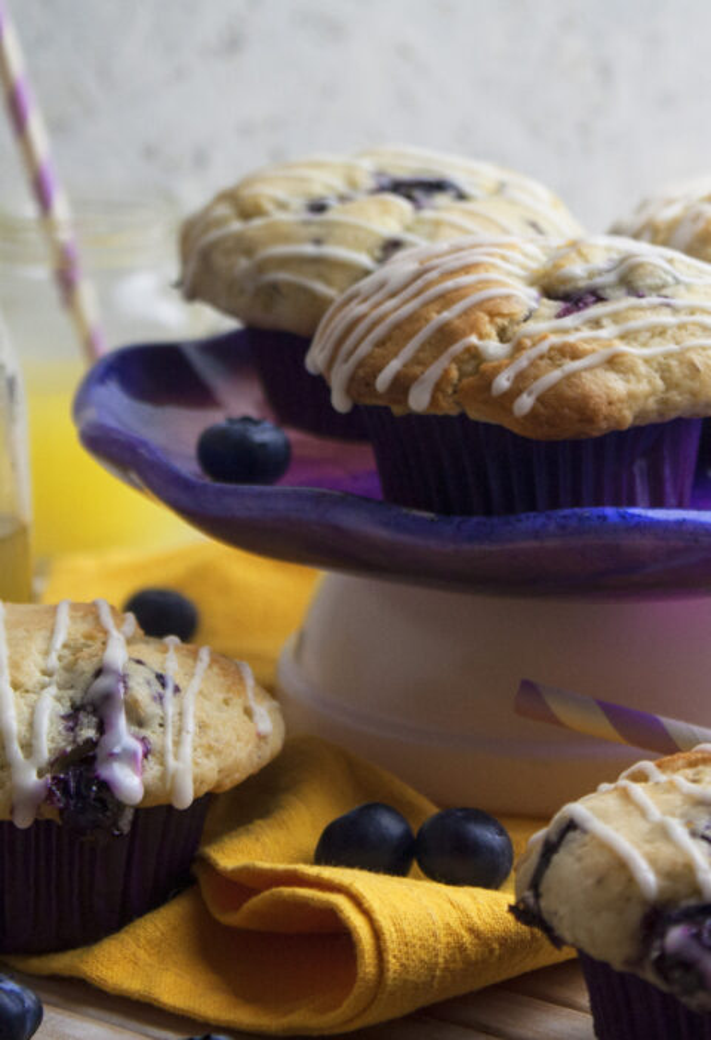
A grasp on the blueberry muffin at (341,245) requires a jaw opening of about 7.5 centimeters.
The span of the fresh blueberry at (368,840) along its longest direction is 1.7 centimeters.
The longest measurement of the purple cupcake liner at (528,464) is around 5.9 centimeters.
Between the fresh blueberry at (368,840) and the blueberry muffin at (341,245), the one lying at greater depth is the blueberry muffin.
